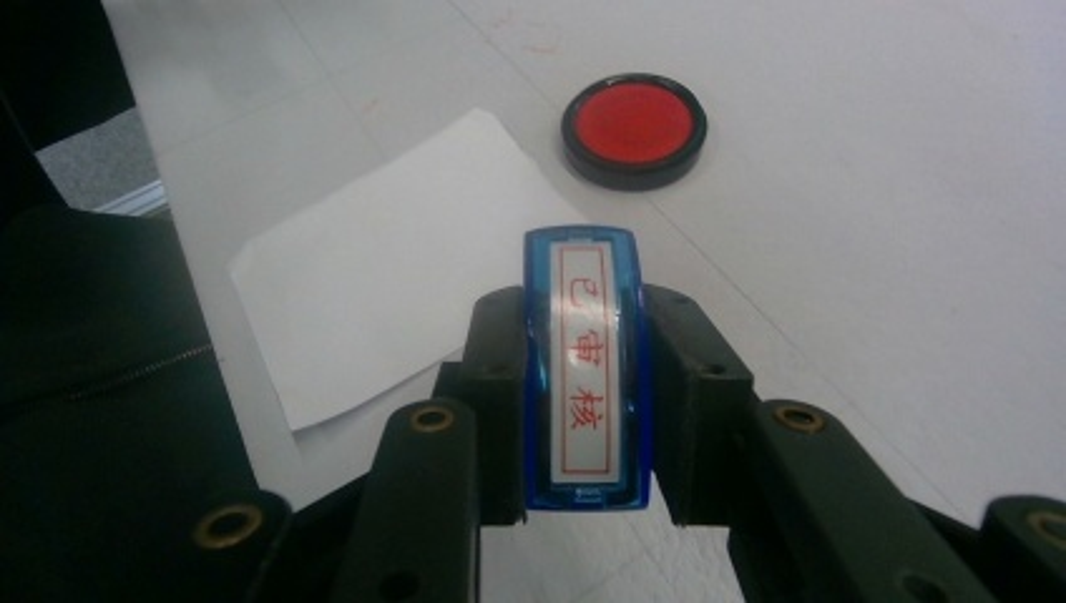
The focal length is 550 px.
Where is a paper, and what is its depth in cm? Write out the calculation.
Pixel: (365, 277)
Edges: (262, 348), (547, 183)
Size in the image = sqrt((547 - 262)**2 + (348 - 183)**2) = 329 px
Physical size ~ 14.8 cm
Depth = focal length * physical size / size in the image = 550 * 14.8 / 329 = 24.7 cm
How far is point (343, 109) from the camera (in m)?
0.31
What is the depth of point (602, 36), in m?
0.32
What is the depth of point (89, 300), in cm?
29.5
